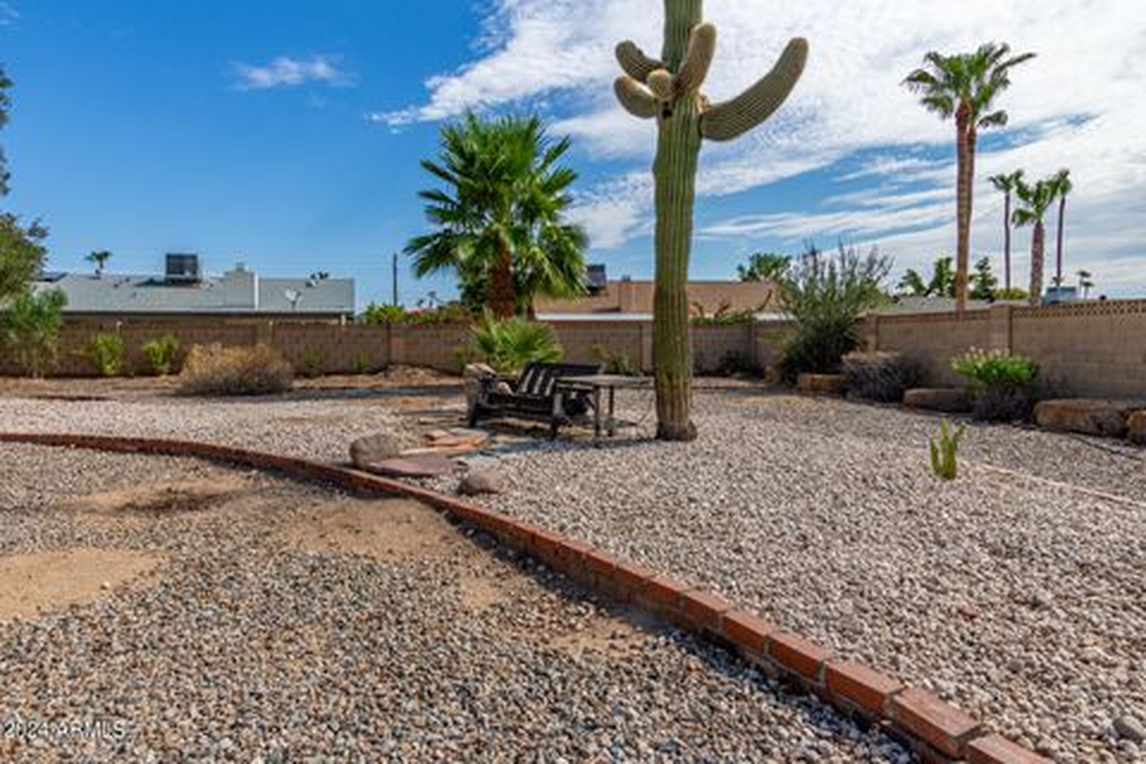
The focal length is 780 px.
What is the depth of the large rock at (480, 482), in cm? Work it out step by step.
Edge pixels: (456, 485), (504, 481)
Actual size ≈ 32.3 cm
Size in pixels = √((504 - 456)² + (485 - 481)²) = 48 px
Distance from the camera = focal length · actual size / size in pixels = 780 · 32.3 / 48 = 524.9 cm
